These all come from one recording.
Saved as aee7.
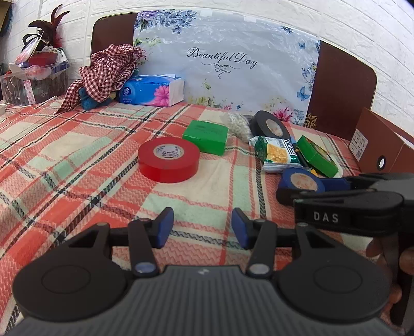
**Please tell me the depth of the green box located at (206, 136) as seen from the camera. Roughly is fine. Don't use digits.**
Two hundred fifty-four millimetres

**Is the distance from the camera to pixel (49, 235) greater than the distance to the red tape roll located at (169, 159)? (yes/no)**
No

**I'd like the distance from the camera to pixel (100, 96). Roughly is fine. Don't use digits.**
Three hundred thirty-seven millimetres

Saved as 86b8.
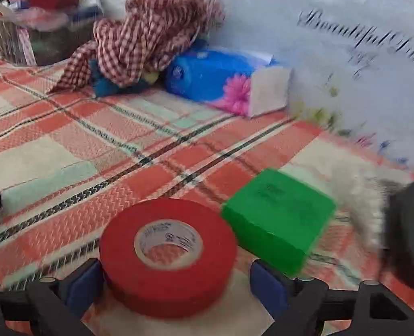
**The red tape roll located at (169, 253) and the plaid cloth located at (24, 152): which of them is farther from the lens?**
The plaid cloth

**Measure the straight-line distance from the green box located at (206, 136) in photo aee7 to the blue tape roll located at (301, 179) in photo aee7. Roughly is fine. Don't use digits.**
One hundred thirty-three millimetres

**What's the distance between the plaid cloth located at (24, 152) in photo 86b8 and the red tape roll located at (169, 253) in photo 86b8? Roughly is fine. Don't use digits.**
One hundred seventy-one millimetres

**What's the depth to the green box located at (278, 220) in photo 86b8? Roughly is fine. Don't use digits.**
One hundred sixty-seven millimetres

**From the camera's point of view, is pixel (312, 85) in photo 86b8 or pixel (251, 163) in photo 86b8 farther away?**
Pixel (312, 85) in photo 86b8

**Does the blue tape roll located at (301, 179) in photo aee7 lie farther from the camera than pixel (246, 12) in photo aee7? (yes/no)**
No

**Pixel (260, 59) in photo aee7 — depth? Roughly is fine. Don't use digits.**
Three hundred ninety-one millimetres

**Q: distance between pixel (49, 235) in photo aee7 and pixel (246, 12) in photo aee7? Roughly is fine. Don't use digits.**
Five hundred forty-nine millimetres

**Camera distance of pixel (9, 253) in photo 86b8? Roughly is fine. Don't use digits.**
One hundred forty millimetres

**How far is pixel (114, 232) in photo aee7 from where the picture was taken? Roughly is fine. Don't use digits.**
Eighty-seven millimetres

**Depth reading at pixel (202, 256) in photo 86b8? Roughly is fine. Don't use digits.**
One hundred forty-four millimetres

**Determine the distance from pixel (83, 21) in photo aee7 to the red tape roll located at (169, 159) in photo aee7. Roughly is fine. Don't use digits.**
Six hundred eighteen millimetres

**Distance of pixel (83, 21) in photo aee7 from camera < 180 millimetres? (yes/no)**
No

